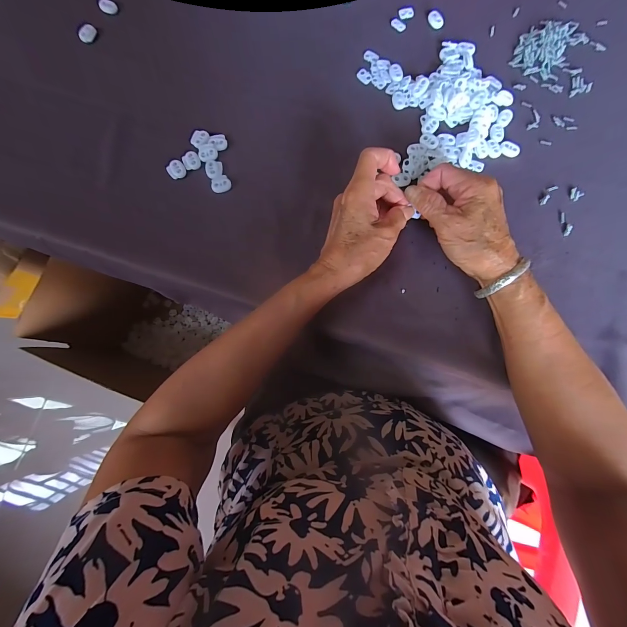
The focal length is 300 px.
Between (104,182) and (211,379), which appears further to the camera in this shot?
(104,182)

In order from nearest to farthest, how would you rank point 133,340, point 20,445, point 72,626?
1. point 72,626
2. point 133,340
3. point 20,445

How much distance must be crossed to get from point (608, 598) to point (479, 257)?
262mm

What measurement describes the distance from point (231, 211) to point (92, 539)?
0.306 m

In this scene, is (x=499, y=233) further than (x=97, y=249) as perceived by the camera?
No

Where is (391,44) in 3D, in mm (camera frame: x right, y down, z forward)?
(99, -340, 376)

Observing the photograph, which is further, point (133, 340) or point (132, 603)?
point (133, 340)

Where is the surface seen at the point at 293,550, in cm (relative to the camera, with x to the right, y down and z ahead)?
(-1.2, 14.4, 18.1)

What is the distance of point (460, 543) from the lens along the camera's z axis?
201mm

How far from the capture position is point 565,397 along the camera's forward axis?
259 mm

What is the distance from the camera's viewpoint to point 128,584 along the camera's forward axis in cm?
15.5

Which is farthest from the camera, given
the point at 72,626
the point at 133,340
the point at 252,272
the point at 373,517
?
the point at 133,340

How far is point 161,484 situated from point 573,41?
0.661 metres

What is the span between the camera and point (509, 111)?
13.95 inches

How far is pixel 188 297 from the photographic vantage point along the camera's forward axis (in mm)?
445

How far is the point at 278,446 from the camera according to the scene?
336mm

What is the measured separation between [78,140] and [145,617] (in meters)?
0.469

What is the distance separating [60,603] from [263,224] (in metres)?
0.318

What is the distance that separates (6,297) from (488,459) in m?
1.099

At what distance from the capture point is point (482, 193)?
266 mm

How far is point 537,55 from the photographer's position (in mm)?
372

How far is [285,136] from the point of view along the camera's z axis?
14.14 inches

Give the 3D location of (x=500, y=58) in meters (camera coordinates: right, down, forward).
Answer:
(0.235, -0.321, 0.375)
